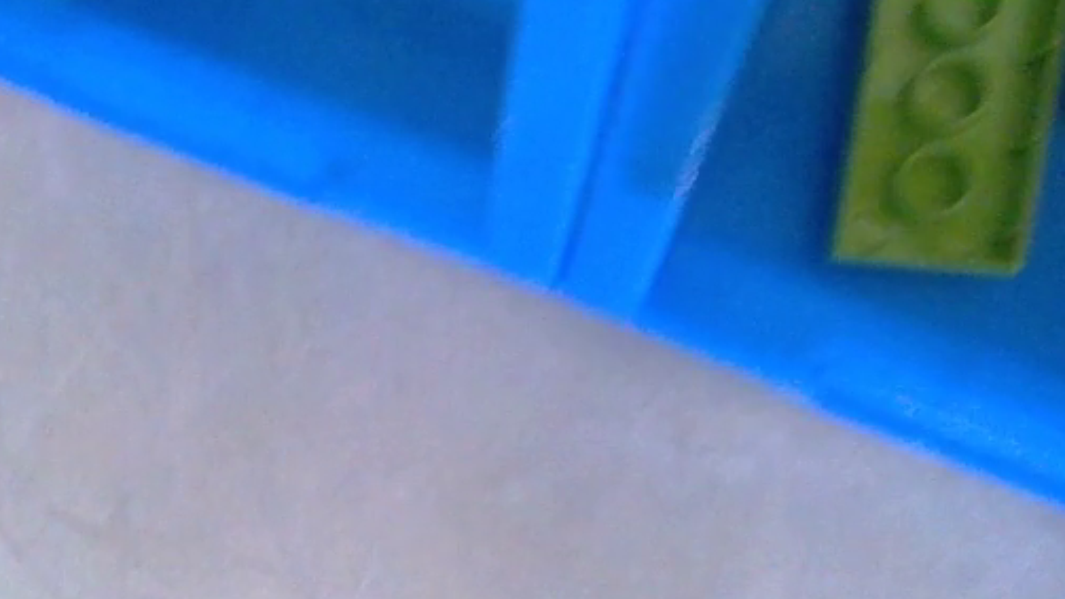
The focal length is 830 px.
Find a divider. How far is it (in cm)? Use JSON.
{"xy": [619, 83], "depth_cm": 9.2}
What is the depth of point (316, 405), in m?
0.195
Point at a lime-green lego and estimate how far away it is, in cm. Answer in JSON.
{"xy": [962, 83], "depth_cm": 15.0}
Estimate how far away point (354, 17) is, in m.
0.185
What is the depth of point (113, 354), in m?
0.205
